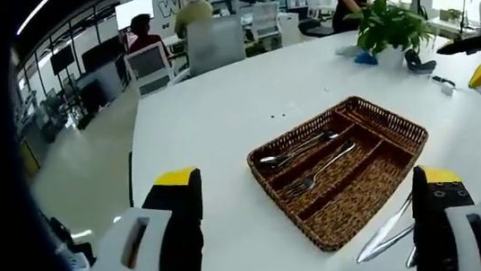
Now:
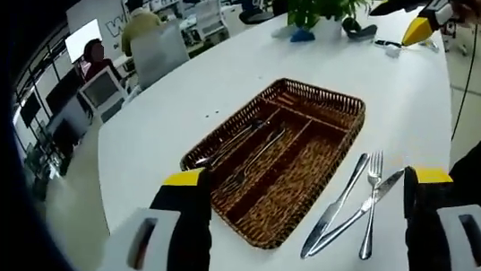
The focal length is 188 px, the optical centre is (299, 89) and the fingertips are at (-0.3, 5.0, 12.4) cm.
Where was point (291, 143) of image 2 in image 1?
[364, 157]
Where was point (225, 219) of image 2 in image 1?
[295, 219]
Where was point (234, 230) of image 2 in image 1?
[301, 230]
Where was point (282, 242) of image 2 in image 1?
[343, 246]
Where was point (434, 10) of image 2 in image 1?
out of view
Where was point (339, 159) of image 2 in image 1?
[401, 178]
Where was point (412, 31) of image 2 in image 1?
[477, 77]
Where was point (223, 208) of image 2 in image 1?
[295, 208]
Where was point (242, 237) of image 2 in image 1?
[307, 237]
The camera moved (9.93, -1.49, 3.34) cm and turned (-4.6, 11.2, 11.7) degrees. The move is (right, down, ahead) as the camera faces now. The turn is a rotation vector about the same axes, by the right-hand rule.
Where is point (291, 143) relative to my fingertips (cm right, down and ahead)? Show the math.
Match in image 1: (364, 157)
Lens distortion: too large to triangulate
Estimated depth ≈ 33.9 cm
Right of the camera ≈ -1.5 cm
Down from the camera ≈ 10.0 cm
Offset = (right, down, depth) − fingertips = (-1.5, 10.0, 33.9) − (-0.3, 5.0, 12.4) = (-1.2, 5.0, 21.5) cm
Between the fingers? no
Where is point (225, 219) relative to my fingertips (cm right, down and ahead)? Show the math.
Match in image 1: (295, 219)
Lens distortion: too large to triangulate
Estimated depth ≈ 21.4 cm
Right of the camera ≈ -11.1 cm
Down from the camera ≈ 19.4 cm
Offset = (right, down, depth) − fingertips = (-11.1, 19.4, 21.4) − (-0.3, 5.0, 12.4) = (-10.8, 14.4, 9.0) cm
Between the fingers? no
